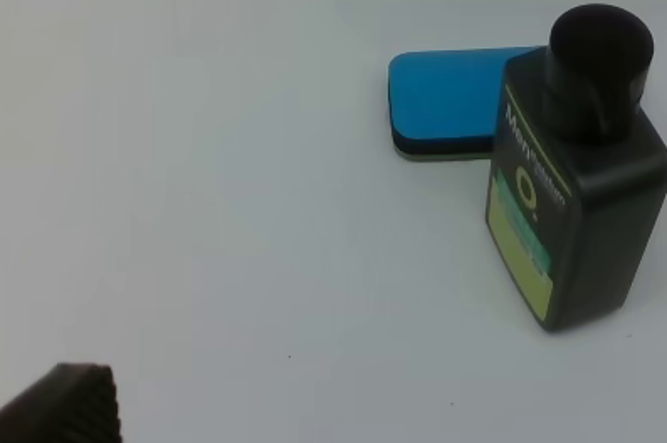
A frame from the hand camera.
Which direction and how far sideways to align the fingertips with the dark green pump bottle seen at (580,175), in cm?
Right by 5.0cm
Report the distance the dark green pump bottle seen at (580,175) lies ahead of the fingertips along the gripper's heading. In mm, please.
190mm
